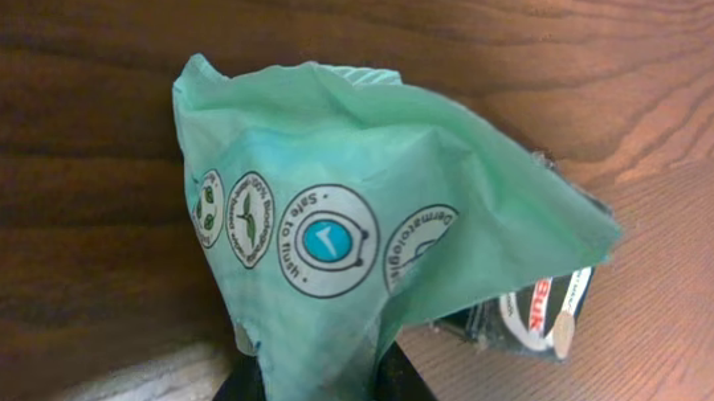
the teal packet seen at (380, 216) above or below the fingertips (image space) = above
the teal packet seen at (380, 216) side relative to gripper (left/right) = right
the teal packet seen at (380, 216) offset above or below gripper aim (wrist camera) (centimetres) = 4 up
